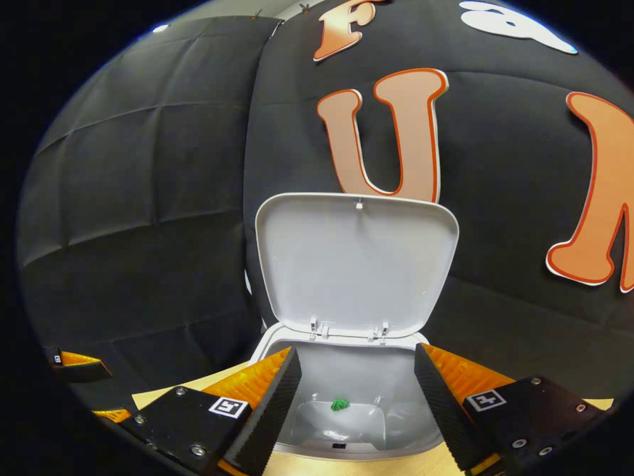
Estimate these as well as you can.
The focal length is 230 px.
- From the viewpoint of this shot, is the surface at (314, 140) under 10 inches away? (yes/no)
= no
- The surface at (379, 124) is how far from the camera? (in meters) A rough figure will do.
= 0.36
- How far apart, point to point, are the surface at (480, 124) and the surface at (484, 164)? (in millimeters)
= 70
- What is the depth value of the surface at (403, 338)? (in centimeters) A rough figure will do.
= 26
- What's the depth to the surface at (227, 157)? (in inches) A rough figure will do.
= 27
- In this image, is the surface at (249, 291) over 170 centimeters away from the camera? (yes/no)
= no
